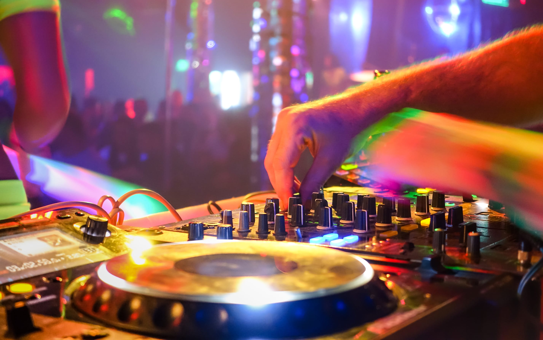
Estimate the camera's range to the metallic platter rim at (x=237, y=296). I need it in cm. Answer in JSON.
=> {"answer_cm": 39.0}
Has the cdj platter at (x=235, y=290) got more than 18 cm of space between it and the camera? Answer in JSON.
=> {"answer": true}
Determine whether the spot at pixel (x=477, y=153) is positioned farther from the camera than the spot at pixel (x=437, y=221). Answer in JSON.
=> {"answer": false}
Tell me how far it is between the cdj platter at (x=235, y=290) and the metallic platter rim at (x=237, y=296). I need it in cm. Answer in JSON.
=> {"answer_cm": 0.7}
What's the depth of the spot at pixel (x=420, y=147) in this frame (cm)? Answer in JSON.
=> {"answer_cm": 51.6}
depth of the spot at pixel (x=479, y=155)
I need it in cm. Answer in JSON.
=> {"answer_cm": 49.0}
